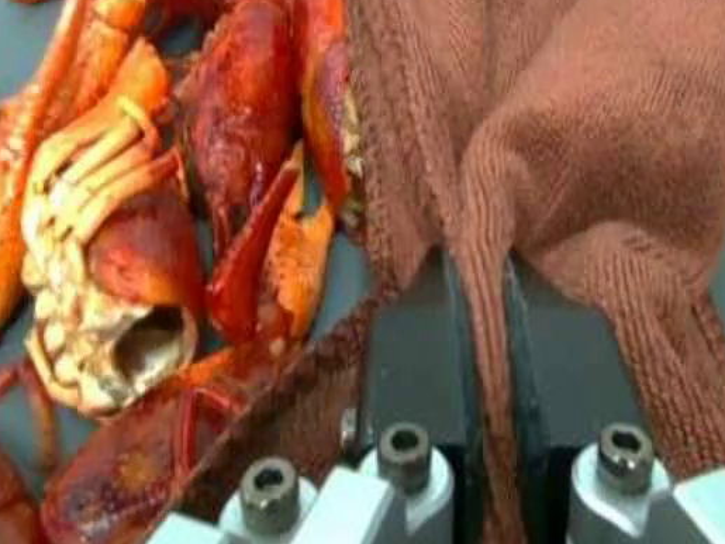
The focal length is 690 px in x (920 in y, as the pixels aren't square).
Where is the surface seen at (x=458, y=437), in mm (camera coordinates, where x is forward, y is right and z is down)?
(91, 13, 17)

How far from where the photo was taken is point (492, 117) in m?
0.150

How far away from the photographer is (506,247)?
13.1 cm

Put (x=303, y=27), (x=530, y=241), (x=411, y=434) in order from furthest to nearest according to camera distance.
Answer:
(x=303, y=27)
(x=530, y=241)
(x=411, y=434)

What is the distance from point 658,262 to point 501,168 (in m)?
0.037

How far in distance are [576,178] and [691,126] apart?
3.2 cm

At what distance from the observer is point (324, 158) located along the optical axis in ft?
0.532

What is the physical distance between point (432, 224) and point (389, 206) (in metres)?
0.013

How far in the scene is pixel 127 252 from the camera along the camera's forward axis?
0.150m

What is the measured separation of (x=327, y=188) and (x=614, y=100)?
0.067 metres

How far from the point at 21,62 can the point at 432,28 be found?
0.400 feet

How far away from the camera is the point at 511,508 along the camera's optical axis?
0.102 meters

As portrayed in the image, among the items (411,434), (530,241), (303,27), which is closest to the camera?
(411,434)

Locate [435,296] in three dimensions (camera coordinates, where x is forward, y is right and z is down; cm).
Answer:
(11.7, 1.3, 0.3)

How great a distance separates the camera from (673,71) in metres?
0.155

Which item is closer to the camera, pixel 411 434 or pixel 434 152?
pixel 411 434

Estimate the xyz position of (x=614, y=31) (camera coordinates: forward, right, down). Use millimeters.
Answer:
(163, 62, -44)

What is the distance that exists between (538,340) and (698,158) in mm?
71

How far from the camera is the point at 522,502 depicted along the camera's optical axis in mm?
100

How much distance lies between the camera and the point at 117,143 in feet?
0.527

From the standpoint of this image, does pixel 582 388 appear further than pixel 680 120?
No

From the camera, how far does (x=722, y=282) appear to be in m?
0.162

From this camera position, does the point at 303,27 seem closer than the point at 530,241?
No
